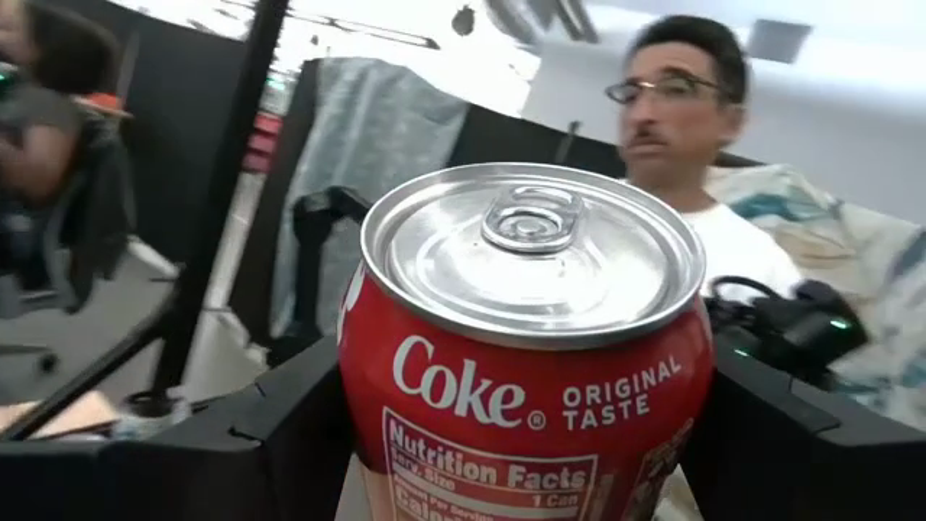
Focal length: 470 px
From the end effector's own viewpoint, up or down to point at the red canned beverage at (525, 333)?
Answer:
up
